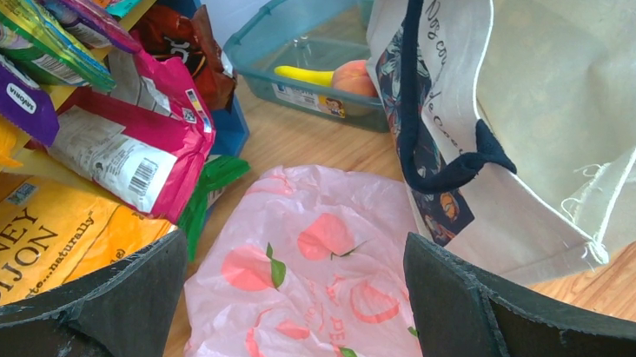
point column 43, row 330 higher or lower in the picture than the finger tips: Lower.
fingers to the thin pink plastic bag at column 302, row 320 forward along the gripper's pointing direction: 0.028 meters.
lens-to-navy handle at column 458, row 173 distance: 0.229 meters.
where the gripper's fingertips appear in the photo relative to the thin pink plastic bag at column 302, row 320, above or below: Above.
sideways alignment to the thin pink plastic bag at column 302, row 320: Right 0.005 meters.
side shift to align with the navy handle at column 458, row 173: Right 0.099 meters.
